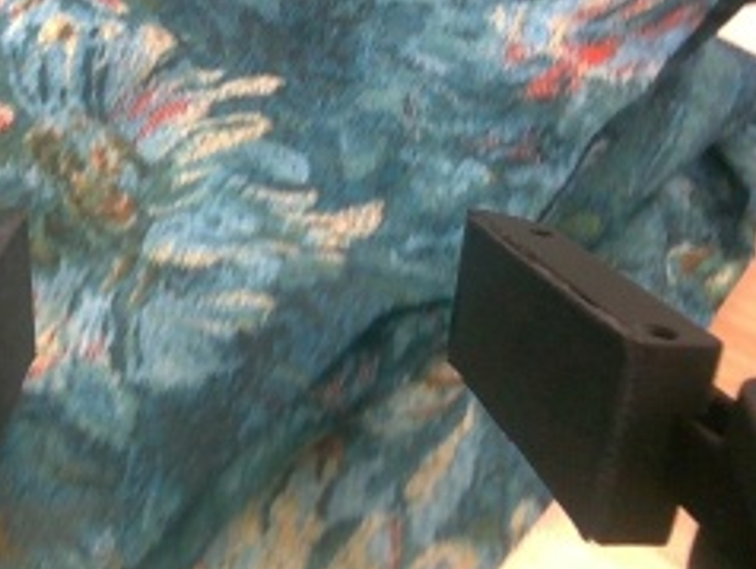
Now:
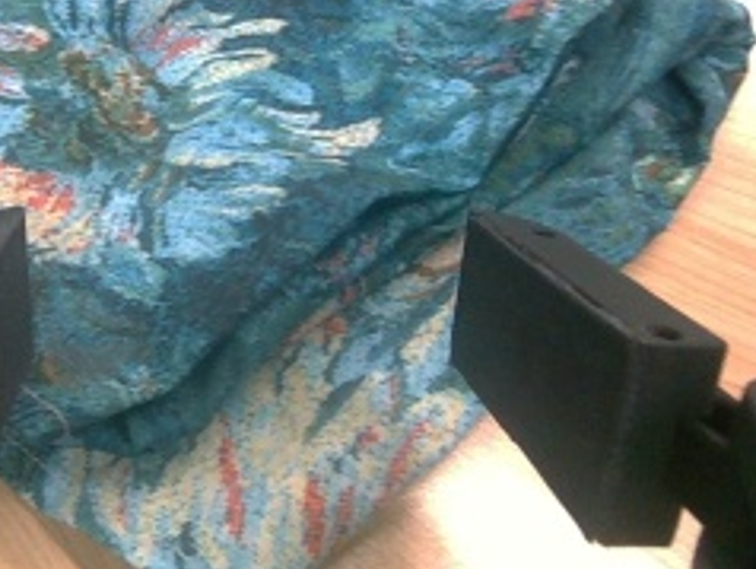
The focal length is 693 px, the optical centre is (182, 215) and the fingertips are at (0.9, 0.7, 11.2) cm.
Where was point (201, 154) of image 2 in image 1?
[181, 249]
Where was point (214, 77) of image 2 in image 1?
[200, 150]
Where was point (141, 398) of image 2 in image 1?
out of view
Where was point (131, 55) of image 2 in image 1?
[109, 127]
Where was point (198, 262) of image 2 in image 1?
[175, 390]
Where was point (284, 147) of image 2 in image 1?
[275, 238]
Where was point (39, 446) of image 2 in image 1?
out of view
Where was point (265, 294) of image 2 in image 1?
[249, 435]
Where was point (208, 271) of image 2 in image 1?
[185, 403]
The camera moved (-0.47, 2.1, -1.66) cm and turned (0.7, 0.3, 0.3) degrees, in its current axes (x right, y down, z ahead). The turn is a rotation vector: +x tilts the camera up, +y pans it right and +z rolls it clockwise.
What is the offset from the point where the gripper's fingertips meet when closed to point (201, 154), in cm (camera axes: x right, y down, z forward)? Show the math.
Same point in image 1: (181, 249)
Lens distortion: small
Corrected for the turn = (181, 249) rotated by (-0.7, -0.3, -0.3) degrees = (178, 258)
Parallax in y = 258 - 154 = 104 px
Pixels from centre = 258 - 215 = 43 px
Depth = (focal length * move down - pixels from centre * move ahead) / parallax = (693 * 2.1 - 43 * (-1.66)) / 104 = (1455.3 - (-71.38)) / 104 = 1526.68 / 104 = 14.7 cm
Right of the camera = (x - centre x) * depth / focal length = (201 - 182) * 14.7 / 693 = 0.4 cm
Down from the camera = (y - centre y) * depth / focal length = (154 - 215) * 14.7 / 693 = -1.3 cm
Offset = (right, down, depth) - fingertips = (0.4, -1.3, 14.7) - (0.9, 0.7, 11.2) = (-0.5, -2.0, 3.5) cm
Between the fingers? no
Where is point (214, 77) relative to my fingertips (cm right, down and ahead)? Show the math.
Same point in image 1: (200, 150)
Lens distortion: small
Corrected for the turn = (200, 150) rotated by (-0.7, -0.3, -0.3) degrees = (196, 158)
Parallax in y = 158 - 77 = 81 px
Pixels from centre = 158 - 215 = -57 px
Depth = (focal length * move down - pixels from centre * move ahead) / parallax = (693 * 2.1 - (-57) * (-1.66)) / 81 = (1455.3 - 94.62) / 81 = 1360.68 / 81 = 16.8 cm
Right of the camera = (x - centre x) * depth / focal length = (214 - 182) * 16.8 / 693 = 0.8 cm
Down from the camera = (y - centre y) * depth / focal length = (77 - 215) * 16.8 / 693 = -3.3 cm
Offset = (right, down, depth) - fingertips = (0.8, -3.3, 16.8) - (0.9, 0.7, 11.2) = (-0.1, -4.0, 5.6) cm
Between the fingers? no
